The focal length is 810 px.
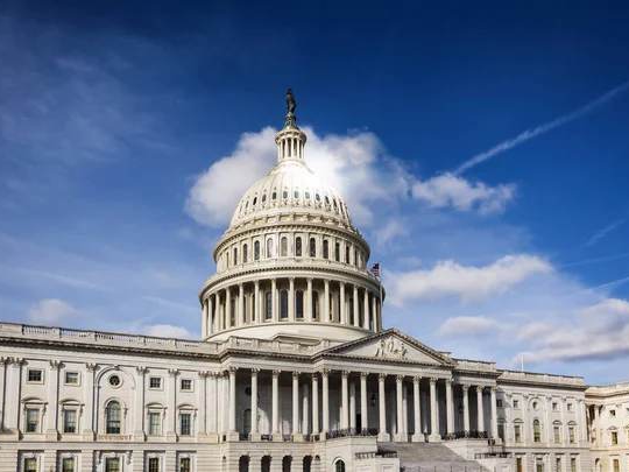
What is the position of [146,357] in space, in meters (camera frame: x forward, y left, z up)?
(79.01, 16.34, -11.76)

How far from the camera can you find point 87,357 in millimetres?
76186

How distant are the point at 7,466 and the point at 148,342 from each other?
671 inches

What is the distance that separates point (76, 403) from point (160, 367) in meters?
8.71

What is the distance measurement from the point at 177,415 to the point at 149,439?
3613 millimetres

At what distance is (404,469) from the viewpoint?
74036 millimetres

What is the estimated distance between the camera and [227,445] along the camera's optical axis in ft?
253

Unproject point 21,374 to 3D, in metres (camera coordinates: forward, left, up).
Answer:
(72.68, 26.12, -12.36)

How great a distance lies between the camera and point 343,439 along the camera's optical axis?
2974 inches

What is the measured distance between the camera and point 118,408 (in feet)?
252

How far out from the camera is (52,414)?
2880 inches

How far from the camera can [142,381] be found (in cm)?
7820

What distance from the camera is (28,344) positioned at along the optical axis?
73238mm

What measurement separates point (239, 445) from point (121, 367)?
44.1 feet

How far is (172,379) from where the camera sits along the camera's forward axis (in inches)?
3144

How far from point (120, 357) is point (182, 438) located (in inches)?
388

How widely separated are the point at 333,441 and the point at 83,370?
24.4 m

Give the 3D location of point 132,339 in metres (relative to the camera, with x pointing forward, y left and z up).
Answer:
(79.02, 17.70, -10.06)
